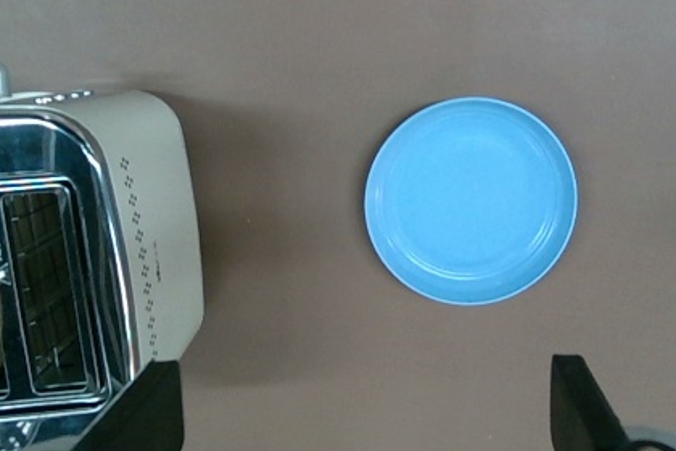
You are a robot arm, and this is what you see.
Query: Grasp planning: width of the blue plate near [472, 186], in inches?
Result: Approx. 7.8 in.
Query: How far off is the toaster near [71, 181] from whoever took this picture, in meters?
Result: Approx. 0.399 m.
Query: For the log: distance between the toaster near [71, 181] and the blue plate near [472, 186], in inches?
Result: Approx. 13.3 in.
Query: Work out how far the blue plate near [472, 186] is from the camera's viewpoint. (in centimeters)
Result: Approx. 59.2 cm.
